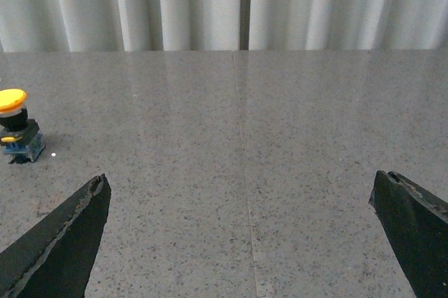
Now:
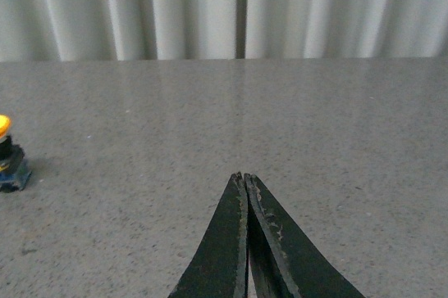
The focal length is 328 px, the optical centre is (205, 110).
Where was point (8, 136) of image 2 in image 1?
[23, 109]
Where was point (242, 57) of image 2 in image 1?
[245, 49]
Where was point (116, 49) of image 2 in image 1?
[123, 41]
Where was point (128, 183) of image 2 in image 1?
[136, 157]
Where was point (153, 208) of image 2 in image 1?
[160, 178]
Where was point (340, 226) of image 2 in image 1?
[339, 194]
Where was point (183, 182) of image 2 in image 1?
[189, 157]
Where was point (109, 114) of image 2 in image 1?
[117, 97]
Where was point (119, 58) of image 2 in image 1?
[126, 49]
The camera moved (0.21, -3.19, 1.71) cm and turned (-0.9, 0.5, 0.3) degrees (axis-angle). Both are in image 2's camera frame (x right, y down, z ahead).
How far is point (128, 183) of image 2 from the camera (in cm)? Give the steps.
In image 1: (136, 157)
Lens distortion: small
Without the rotation = (136, 157) rotated by (0.9, -0.5, -0.3) degrees = (133, 152)
Parallax in y = 152 − 183 = -31 px
Pixels from centre = 152 − 110 = 42 px
Depth = (focal length × move down − pixels from centre × move ahead) / parallax = (328 × (-3.19) − 42 × 1.71) / (-31) = (-1046.32 − 71.82) / (-31) = -1118.14 / (-31) = 36.1 cm
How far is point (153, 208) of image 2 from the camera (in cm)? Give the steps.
In image 1: (160, 178)
Lens distortion: small
Without the rotation = (160, 178) rotated by (0.9, -0.5, -0.3) degrees = (158, 173)
Parallax in y = 173 − 208 = -35 px
Pixels from centre = 173 − 110 = 63 px
Depth = (focal length × move down − pixels from centre × move ahead) / parallax = (328 × (-3.19) − 63 × 1.71) / (-35) = (-1046.32 − 107.73) / (-35) = -1154.05 / (-35) = 33.0 cm
